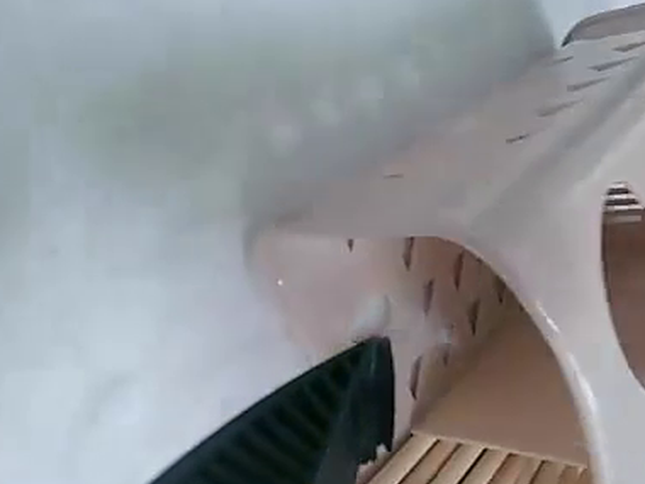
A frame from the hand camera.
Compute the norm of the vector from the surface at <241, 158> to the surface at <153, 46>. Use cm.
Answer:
3.6 centimeters
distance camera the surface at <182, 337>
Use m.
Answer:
0.193 meters
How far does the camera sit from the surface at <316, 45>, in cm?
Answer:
22.9 centimeters
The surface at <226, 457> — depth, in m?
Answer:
0.103 meters
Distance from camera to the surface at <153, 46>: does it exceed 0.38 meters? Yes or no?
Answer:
No
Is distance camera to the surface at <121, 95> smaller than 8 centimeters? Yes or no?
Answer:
No
